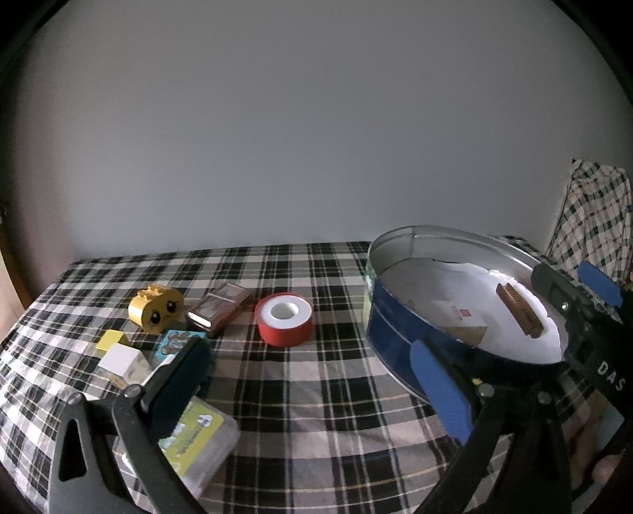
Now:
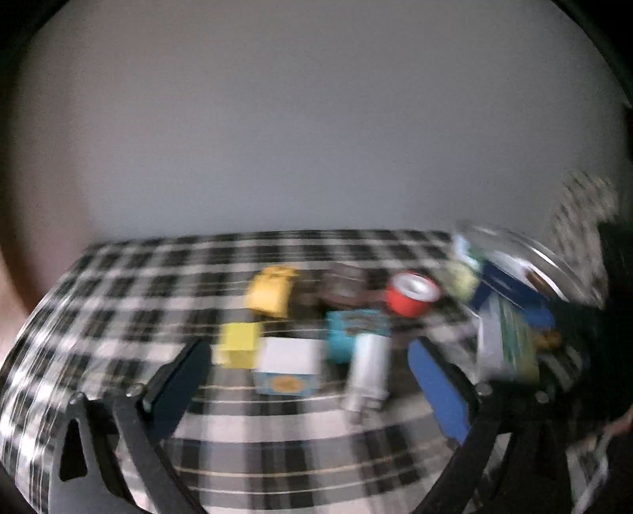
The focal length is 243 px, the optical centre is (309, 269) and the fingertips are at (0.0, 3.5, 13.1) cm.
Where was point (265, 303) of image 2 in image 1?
[134, 316]
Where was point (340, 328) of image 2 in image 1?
[162, 346]
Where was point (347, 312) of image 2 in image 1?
[182, 332]
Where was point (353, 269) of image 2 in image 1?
[232, 289]
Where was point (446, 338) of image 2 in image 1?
[303, 377]
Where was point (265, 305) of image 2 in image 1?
[134, 319]
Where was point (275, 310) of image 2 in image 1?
[139, 323]
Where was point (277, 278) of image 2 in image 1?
[143, 296]
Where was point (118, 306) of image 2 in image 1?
[72, 312]
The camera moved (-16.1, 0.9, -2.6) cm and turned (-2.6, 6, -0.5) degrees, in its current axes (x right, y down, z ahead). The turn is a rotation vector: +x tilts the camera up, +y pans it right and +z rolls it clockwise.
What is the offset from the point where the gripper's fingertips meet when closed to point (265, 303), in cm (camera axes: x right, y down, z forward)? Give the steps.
Match in image 1: (134, 316)
Lens distortion: too large to triangulate
Estimated depth ≈ 20.7 cm
Right of the camera = (x - centre x) · depth / focal length = (265 - 309) · 20.7 / 243 = -3.7 cm
Down from the camera = (y - centre y) · depth / focal length = (303 - 269) · 20.7 / 243 = 2.9 cm
Offset = (right, down, depth) - fingertips = (-3.7, 2.9, 20.7) - (0.0, 3.5, 13.1) = (-3.7, -0.6, 7.6) cm
Between the fingers? no
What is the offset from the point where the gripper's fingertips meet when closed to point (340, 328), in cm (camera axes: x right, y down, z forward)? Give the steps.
Match in image 1: (162, 346)
Lens distortion: too large to triangulate
Estimated depth ≈ 17.9 cm
Right of the camera ≈ 2.3 cm
Down from the camera ≈ 4.5 cm
Offset = (right, down, depth) - fingertips = (2.3, 4.5, 17.9) - (0.0, 3.5, 13.1) = (2.3, 1.0, 4.8) cm
Between the fingers? no
